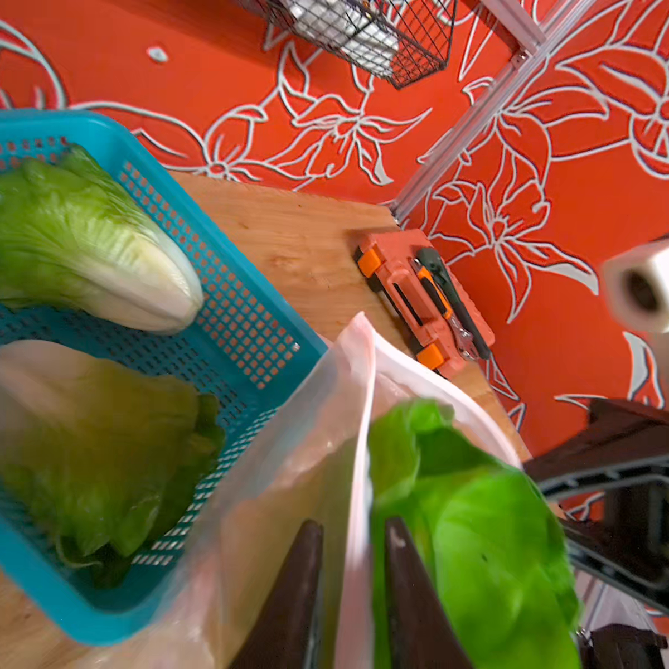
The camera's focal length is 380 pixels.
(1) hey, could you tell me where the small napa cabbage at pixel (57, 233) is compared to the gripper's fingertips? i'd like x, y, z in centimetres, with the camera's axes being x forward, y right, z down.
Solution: (22.0, -24.8, -12.2)
